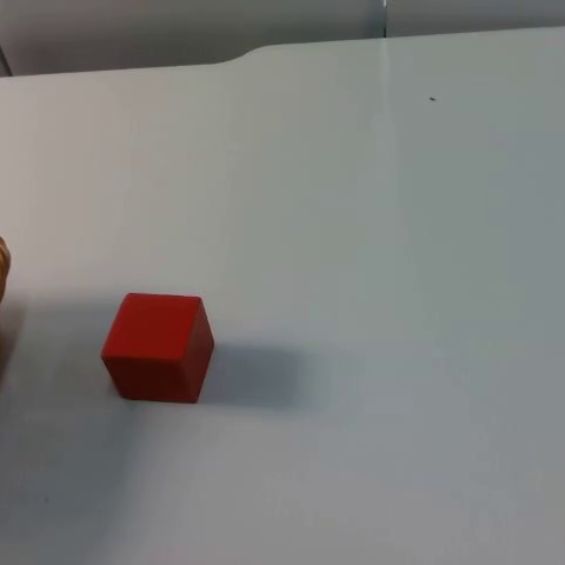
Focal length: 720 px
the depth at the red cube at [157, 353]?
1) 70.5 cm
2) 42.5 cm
2) 42.5 cm

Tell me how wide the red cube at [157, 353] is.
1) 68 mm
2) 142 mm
1) 68 mm

